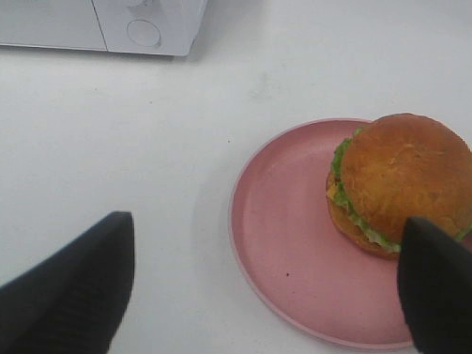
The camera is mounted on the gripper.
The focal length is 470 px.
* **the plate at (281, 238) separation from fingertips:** 27.2 centimeters
